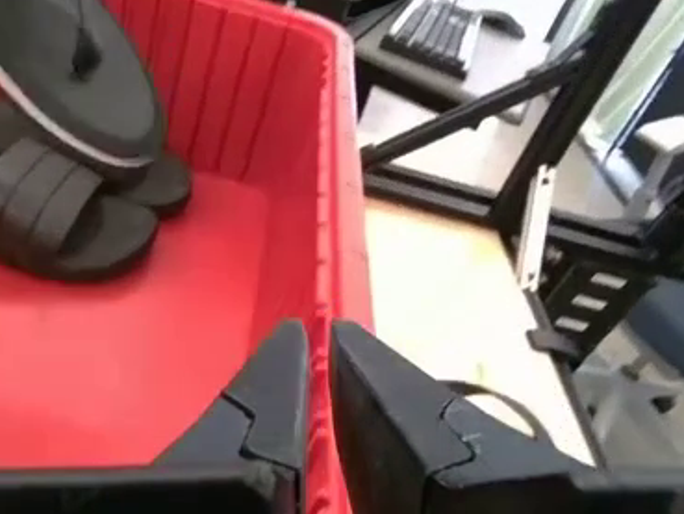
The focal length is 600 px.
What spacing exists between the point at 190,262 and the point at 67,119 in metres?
0.275

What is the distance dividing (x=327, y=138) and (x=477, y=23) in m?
0.997

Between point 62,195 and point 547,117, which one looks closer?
point 62,195

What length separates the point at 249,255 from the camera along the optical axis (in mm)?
572

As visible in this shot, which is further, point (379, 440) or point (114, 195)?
point (114, 195)

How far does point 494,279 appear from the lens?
28.48 inches

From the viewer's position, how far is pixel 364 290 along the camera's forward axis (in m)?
0.284

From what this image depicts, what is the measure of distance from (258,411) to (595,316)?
91.3 centimetres

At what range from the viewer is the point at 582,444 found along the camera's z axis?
0.560 m

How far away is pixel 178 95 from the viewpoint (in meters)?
0.588

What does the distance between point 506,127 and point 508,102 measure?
0.331 metres

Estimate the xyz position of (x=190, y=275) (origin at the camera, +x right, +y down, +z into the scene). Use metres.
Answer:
(-0.136, 0.016, 0.521)

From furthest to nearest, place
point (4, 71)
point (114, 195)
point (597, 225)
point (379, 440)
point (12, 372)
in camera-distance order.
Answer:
point (597, 225), point (114, 195), point (12, 372), point (4, 71), point (379, 440)

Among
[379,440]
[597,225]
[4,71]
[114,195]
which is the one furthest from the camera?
[597,225]

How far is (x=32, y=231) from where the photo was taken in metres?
0.436

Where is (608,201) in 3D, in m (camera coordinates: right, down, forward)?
(1.328, -0.286, 3.212)

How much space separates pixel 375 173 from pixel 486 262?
17.6 centimetres

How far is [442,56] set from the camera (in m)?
1.017

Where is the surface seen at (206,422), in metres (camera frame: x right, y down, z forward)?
(-0.015, 0.019, 0.067)

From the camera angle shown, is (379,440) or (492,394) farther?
(492,394)

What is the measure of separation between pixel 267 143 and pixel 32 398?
34.5 cm

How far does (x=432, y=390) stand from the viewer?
0.078m

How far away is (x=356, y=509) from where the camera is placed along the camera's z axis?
90 mm
